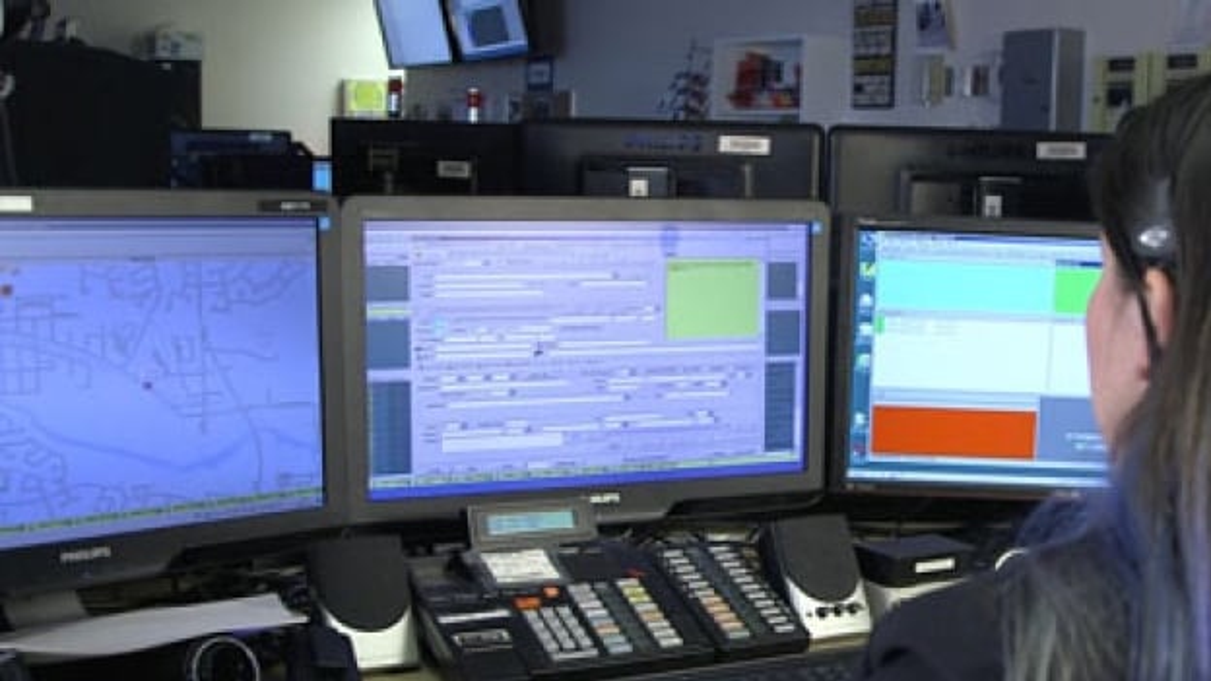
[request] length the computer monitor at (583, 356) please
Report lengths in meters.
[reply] 0.5
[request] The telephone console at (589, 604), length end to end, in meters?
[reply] 0.4
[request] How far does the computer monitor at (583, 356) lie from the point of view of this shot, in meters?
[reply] 2.7
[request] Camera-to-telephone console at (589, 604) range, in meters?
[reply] 2.6
